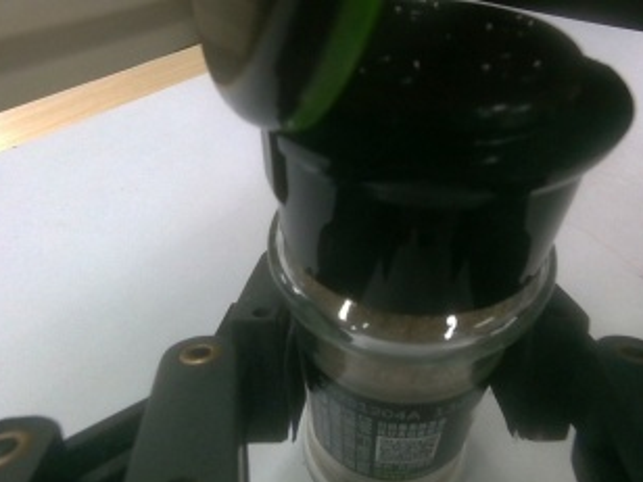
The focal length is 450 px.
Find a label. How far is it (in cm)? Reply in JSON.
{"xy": [393, 441], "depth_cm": 7.0}
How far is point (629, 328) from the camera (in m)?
0.152
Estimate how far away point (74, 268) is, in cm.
17.2
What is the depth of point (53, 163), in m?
0.224
